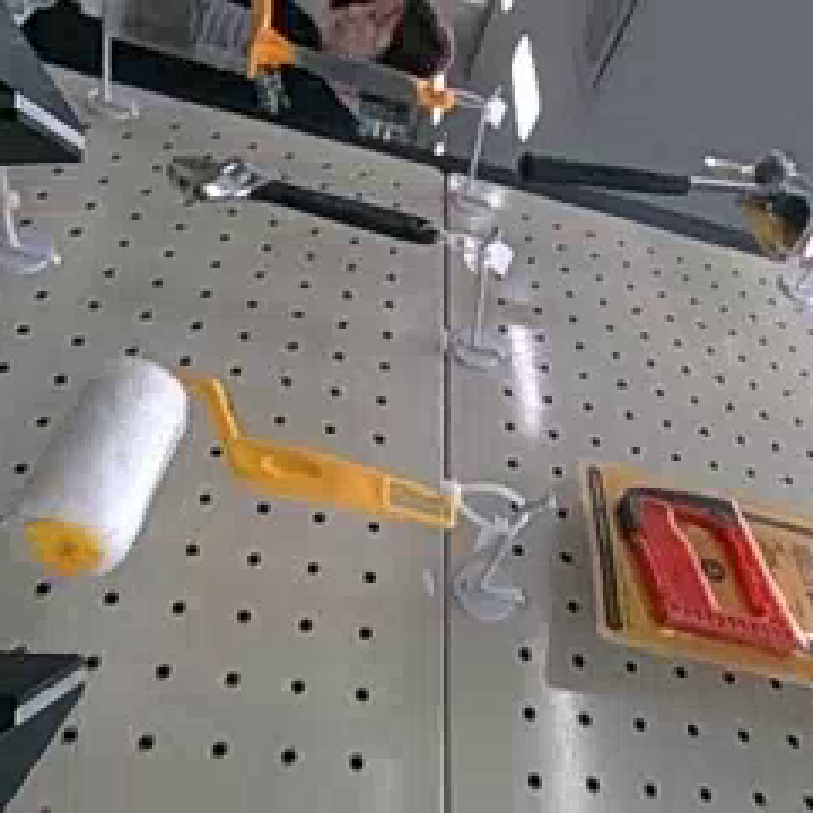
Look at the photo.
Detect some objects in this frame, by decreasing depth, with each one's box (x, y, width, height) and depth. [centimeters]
white pegboard hook: [447, 85, 61, 149], 61.0 cm
white pegboard hook: [88, 0, 51, 122], 54.5 cm
orange clamp: [413, 78, 44, 34], 52.4 cm
orange clamp: [247, 0, 48, 78], 50.0 cm
white pegboard hook: [447, 227, 65, 142], 42.3 cm
white pegboard hook: [444, 481, 112, 142], 37.4 cm
paint roller: [17, 359, 169, 217], 24.4 cm

